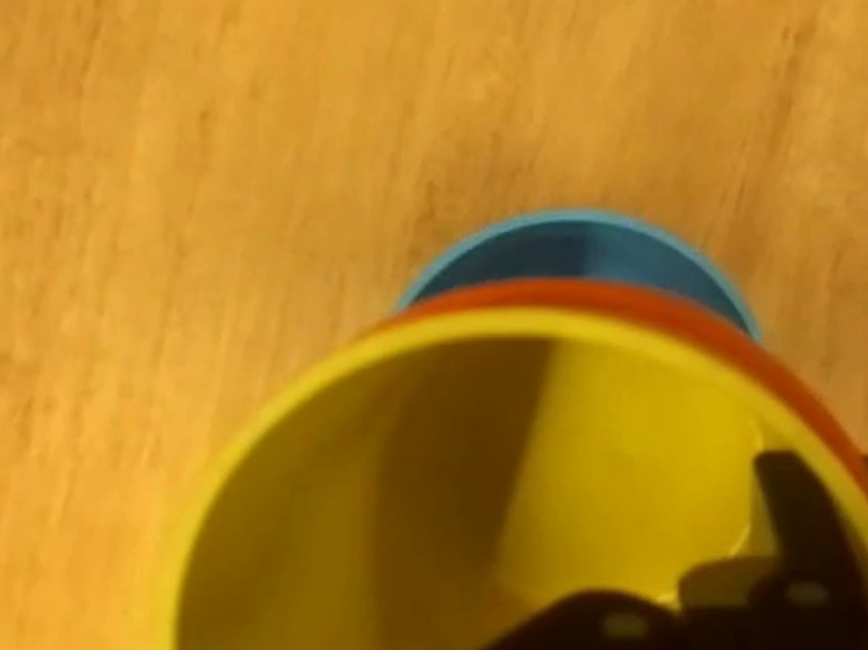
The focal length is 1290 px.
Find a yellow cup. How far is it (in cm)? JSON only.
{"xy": [496, 462], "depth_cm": 21.8}
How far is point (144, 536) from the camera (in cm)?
32.5
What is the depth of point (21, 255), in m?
0.31
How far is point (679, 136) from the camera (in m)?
0.32
